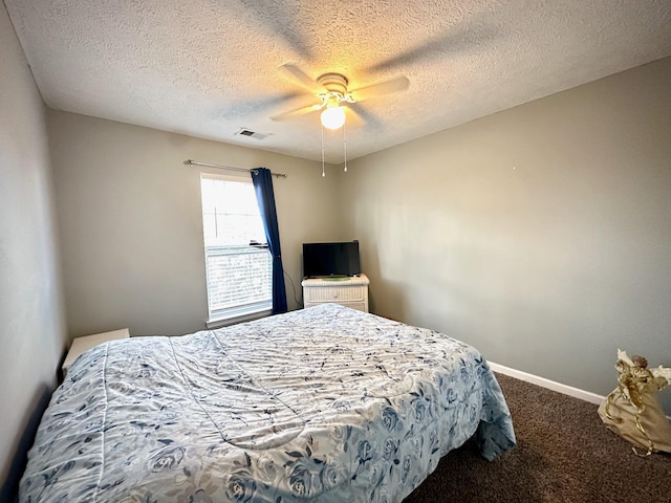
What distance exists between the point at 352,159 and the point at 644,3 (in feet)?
9.31

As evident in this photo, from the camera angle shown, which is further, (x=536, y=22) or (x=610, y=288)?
(x=610, y=288)

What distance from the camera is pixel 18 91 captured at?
136 cm

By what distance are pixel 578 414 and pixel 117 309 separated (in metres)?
3.77

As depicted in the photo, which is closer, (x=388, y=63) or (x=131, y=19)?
(x=131, y=19)

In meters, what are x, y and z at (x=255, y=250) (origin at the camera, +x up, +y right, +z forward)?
(0.01, -0.98, 3.31)

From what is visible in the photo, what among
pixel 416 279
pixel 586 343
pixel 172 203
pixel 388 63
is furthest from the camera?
pixel 416 279

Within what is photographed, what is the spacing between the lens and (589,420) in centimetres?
188

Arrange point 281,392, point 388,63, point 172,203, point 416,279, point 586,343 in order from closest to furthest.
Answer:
point 281,392 → point 388,63 → point 586,343 → point 172,203 → point 416,279

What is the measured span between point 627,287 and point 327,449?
2333 mm

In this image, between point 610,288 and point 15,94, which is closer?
point 15,94

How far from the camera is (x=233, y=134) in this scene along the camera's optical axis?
9.11 feet

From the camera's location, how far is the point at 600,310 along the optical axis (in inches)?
79.2

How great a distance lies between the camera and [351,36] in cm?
143

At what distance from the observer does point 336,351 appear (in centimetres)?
160

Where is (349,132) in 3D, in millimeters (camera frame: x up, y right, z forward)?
(1252, 149, 2840)

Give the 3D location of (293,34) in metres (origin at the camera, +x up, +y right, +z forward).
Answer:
(1.13, -0.22, 1.40)

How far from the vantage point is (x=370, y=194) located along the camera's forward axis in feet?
11.9

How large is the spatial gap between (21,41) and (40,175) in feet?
2.33

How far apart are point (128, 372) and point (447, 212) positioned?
2.87 m

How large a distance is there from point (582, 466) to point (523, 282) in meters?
1.30

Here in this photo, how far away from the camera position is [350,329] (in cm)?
192

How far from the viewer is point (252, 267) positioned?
10.8 ft
